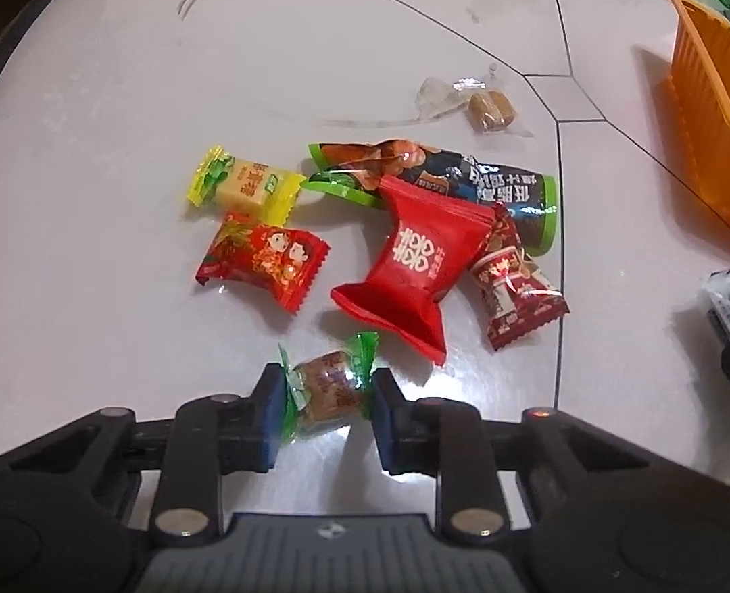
> Estimate the camera's range to point (205,284). Measure in inches.
7.6in.
> Estimate the camera's range to point (204,357). Measure in inches.
7.1in.
> Estimate the camera's range to point (615,564). Measure in inches.
2.0in.
> Estimate the camera's range to point (295,377). Measure in inches.
5.9in.
> Estimate the camera's range to point (662,239). Measure in inches.
9.7in.
> Estimate the camera's range to point (423,242). Measure in inches.
7.2in.
